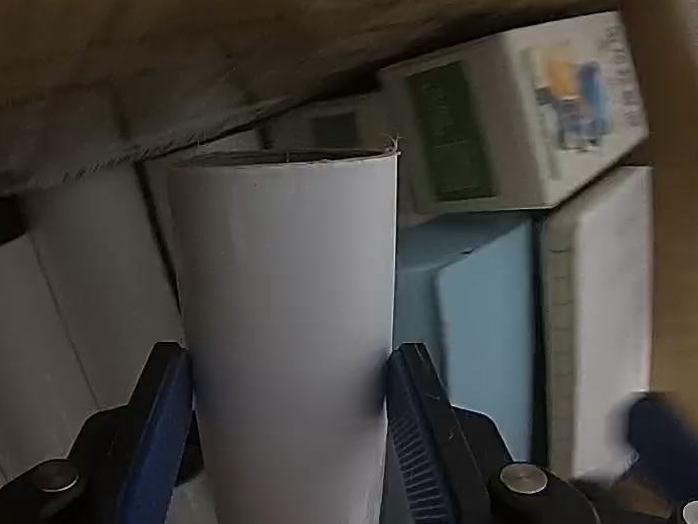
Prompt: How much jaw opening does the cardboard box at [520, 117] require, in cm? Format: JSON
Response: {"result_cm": 4.8}

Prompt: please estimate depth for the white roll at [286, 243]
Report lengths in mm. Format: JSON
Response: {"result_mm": 103}

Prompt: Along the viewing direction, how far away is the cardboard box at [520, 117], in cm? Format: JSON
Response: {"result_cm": 15.8}

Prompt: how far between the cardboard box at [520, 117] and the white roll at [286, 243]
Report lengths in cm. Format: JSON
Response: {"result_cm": 8.7}

